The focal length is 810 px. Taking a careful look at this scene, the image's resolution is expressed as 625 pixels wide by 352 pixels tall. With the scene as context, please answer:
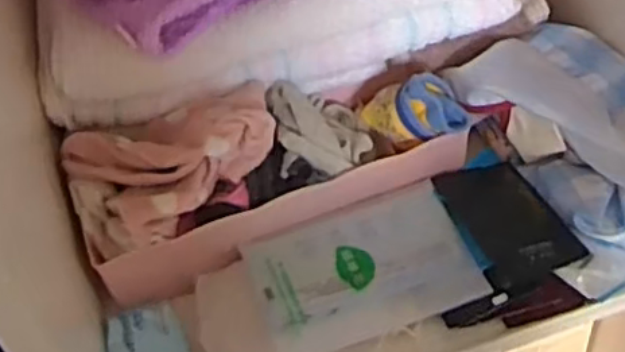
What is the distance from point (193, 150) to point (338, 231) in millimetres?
113

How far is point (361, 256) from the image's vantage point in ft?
1.73

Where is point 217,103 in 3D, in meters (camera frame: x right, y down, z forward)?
(-0.062, -0.048, 0.530)

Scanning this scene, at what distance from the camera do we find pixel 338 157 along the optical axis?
542 mm

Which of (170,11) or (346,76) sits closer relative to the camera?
(170,11)

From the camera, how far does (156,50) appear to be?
515mm

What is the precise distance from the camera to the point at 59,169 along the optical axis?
1.776ft

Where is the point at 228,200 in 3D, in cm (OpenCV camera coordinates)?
(-5.5, 1.6, 53.5)

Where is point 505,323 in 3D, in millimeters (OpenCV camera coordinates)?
(124, 94, 522)

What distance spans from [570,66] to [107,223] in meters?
0.34

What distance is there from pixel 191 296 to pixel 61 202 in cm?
10.5

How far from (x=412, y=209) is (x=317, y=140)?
82mm

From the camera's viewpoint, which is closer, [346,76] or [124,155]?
[124,155]

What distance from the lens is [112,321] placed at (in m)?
0.54

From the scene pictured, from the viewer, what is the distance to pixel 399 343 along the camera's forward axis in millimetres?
514

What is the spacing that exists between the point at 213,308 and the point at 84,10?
0.22m

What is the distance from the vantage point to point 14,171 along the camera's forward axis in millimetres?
508

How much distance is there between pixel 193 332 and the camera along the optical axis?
0.53 metres

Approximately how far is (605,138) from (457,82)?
0.11 m

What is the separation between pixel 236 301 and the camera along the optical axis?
20.68 inches
